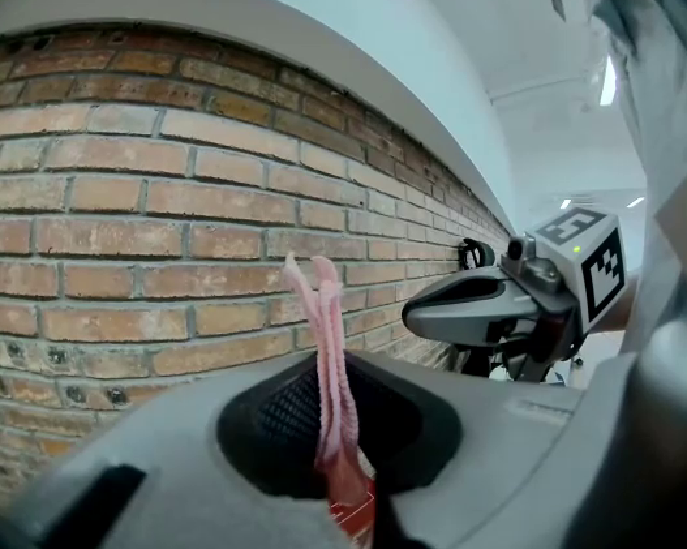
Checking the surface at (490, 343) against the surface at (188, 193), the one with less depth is the surface at (490, 343).
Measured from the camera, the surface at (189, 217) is 224 millimeters away.
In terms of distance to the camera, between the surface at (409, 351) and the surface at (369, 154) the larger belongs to the surface at (409, 351).
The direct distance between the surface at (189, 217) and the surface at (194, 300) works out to 123 millimeters.
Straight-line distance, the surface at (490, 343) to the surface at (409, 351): 580 millimeters.
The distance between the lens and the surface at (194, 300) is 242 millimeters.
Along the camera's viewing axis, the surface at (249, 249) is 289 millimeters out.
